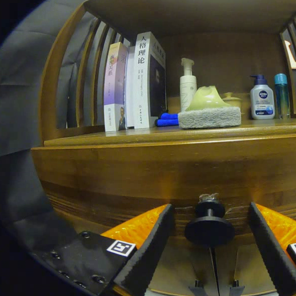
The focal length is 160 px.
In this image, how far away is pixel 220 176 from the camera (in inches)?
5.31

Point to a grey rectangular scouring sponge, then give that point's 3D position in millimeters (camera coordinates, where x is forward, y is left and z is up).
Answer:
(209, 117), at (151, -59, 35)

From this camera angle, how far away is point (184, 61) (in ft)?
1.174

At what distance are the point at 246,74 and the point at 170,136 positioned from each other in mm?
422

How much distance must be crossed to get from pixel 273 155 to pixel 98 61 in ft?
1.379

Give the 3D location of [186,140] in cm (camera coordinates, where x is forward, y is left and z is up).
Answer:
(14.6, -3.5, 0.8)

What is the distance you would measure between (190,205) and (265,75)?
1.593 feet

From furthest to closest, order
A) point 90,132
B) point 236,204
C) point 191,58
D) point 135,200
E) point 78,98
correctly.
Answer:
1. point 191,58
2. point 90,132
3. point 78,98
4. point 135,200
5. point 236,204

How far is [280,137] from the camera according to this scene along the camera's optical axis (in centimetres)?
10.8

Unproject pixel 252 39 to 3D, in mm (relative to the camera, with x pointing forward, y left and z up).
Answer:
(344, -293, 416)

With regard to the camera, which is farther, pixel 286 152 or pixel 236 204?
pixel 236 204

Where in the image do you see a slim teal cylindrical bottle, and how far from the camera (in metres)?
[281,95], 0.286 metres

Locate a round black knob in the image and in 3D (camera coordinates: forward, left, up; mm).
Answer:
(209, 223), at (110, -42, -69)

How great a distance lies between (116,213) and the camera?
0.191 m

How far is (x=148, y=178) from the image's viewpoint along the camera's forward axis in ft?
0.534

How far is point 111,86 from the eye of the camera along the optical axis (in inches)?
12.91

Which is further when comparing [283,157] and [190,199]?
[190,199]

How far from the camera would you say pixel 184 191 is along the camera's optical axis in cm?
15.1

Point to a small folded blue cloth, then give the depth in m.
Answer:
(167, 121), 0.326 m

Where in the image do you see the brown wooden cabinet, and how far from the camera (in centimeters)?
(210, 171), 13.7 centimeters

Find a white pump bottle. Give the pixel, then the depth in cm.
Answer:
[188,84], 36.2 cm

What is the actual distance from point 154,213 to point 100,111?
1.073 feet

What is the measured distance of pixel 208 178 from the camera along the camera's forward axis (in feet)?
0.457
